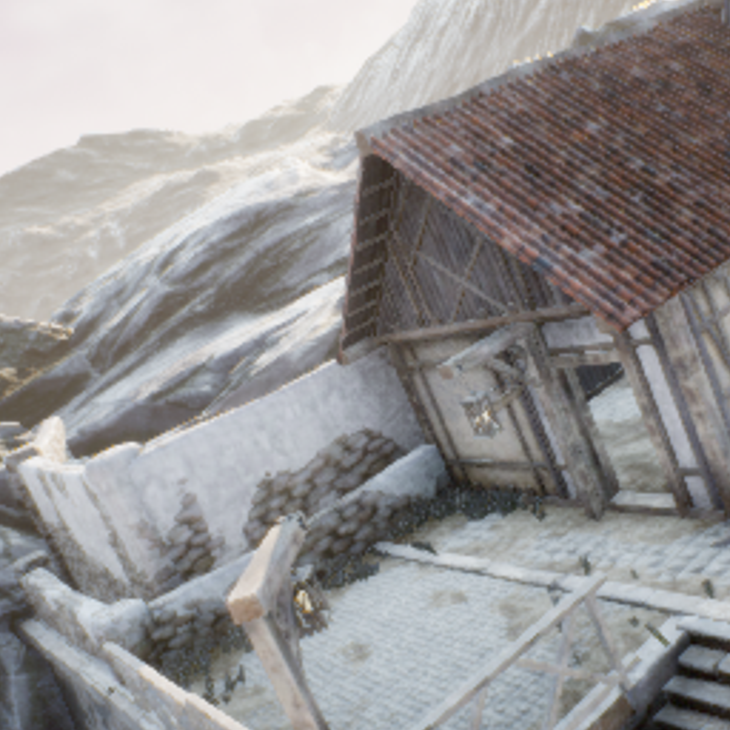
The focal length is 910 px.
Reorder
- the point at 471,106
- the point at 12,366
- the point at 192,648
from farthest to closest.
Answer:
1. the point at 12,366
2. the point at 192,648
3. the point at 471,106

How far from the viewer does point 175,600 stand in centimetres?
1373

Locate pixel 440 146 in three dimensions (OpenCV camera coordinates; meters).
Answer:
(1.00, -2.82, 11.75)

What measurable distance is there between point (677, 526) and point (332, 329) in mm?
9361

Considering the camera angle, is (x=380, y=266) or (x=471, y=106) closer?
(x=471, y=106)

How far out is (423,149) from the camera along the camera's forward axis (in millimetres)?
11570

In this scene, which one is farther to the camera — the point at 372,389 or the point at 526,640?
the point at 372,389

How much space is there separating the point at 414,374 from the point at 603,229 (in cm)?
495

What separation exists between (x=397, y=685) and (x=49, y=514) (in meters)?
10.1

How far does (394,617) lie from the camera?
1231 cm

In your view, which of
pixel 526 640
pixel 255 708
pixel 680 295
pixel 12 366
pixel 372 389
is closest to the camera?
pixel 526 640

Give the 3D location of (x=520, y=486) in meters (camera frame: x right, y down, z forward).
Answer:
(2.43, 1.87, 14.03)

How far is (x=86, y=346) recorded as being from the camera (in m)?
30.3

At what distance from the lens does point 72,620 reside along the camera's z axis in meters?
15.7

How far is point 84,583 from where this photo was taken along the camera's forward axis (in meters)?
18.7

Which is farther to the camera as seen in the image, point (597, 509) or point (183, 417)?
point (183, 417)

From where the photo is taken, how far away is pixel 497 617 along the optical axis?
11.1 metres

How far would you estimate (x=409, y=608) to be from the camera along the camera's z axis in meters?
12.4

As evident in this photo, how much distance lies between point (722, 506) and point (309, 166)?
24.2 meters

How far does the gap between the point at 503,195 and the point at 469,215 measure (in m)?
0.60

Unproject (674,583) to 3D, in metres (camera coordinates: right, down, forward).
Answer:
(3.51, 2.46, 10.18)

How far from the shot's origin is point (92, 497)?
14.7 meters

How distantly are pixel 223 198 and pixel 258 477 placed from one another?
2085cm
